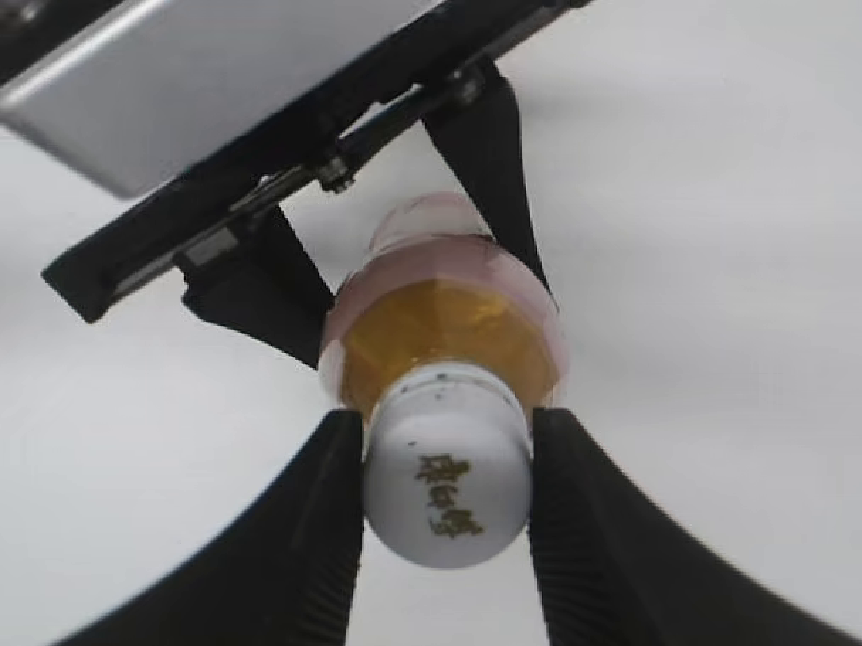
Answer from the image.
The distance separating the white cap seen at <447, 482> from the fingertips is 0.012 metres.
